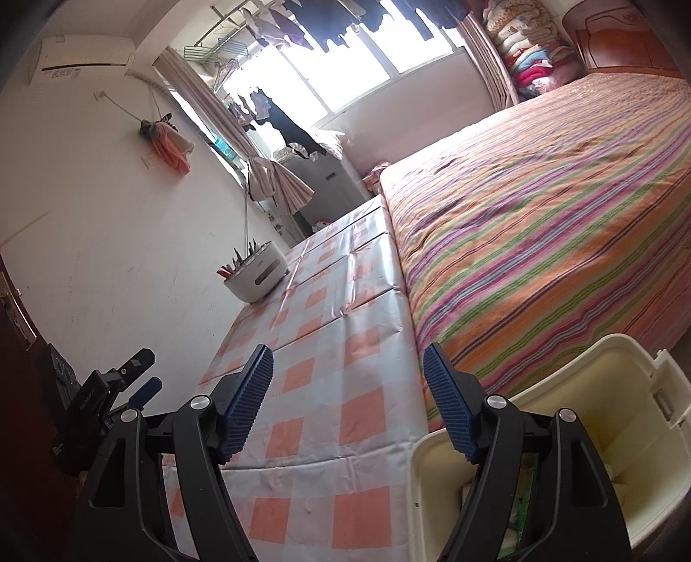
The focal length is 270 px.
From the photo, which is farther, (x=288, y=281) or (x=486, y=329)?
(x=288, y=281)

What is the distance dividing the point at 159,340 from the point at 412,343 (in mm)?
842

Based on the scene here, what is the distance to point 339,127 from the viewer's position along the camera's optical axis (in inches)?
91.58

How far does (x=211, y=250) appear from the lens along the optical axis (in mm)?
1160

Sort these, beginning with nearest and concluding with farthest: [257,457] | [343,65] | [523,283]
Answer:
[523,283] → [257,457] → [343,65]

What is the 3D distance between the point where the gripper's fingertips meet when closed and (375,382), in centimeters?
17.2

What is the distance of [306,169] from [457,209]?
1782 mm

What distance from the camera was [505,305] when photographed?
0.243m

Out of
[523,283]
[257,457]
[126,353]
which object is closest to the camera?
[523,283]

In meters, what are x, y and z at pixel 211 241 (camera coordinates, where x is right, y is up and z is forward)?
(-0.670, 0.208, 1.182)

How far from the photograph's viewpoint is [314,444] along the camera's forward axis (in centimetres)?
25.6

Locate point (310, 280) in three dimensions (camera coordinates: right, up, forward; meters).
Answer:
(-0.095, 0.007, 0.685)

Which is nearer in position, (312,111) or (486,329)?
(486,329)

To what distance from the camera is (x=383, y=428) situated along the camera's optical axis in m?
0.225

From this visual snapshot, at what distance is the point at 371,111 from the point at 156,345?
2586 mm

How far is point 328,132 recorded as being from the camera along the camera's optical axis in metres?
2.136

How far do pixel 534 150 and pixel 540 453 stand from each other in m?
0.686

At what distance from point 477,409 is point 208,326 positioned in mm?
1081

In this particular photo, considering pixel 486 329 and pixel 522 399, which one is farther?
pixel 486 329

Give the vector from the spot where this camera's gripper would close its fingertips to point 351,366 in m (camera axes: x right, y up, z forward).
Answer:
(0.004, -0.070, 0.201)

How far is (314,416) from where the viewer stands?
0.294 metres

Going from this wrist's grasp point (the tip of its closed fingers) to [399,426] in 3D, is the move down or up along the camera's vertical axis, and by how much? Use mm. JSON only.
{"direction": "down", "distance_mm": 94}

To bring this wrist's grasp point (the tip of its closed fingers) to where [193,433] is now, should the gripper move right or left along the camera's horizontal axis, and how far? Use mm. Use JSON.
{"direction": "left", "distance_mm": 48}

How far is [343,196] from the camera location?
2.158 metres

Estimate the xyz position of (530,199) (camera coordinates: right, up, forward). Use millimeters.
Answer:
(291, 133, 332)

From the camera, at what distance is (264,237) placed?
63.87 inches

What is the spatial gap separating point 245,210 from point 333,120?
1.461m
